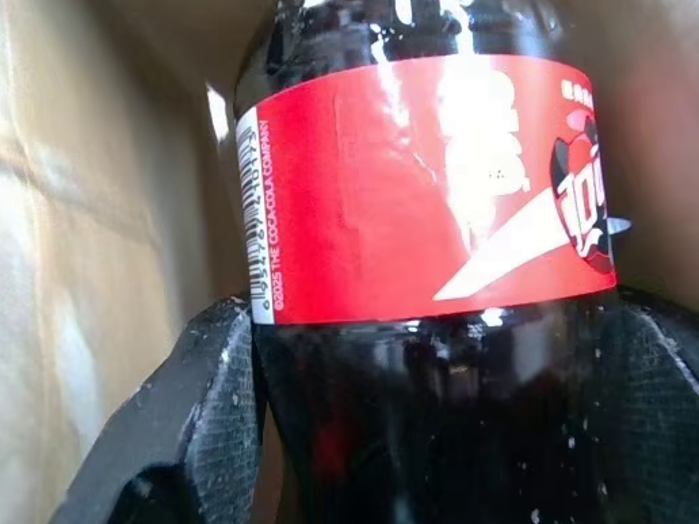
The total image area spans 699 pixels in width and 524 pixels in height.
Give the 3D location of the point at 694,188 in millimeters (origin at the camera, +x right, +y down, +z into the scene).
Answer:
(50, -11, 74)

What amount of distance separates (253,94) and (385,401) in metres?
0.049

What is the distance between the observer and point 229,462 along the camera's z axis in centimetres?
7.1

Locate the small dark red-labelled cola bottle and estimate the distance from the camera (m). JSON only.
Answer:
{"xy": [421, 198], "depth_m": 0.068}

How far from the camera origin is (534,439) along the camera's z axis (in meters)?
0.070

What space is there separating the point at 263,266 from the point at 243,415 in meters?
0.021

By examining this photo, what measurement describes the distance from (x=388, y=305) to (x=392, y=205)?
0.042ft

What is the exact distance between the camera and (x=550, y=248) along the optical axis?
0.231 ft

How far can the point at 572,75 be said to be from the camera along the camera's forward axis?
7.5cm

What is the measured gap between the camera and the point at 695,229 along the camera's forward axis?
0.075 meters

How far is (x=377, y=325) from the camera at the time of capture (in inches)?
2.69

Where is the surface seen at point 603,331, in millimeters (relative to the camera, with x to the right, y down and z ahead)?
(37, 10, 75)

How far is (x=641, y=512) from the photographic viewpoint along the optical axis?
76 mm

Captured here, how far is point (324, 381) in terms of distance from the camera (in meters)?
0.073

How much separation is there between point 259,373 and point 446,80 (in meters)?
0.051
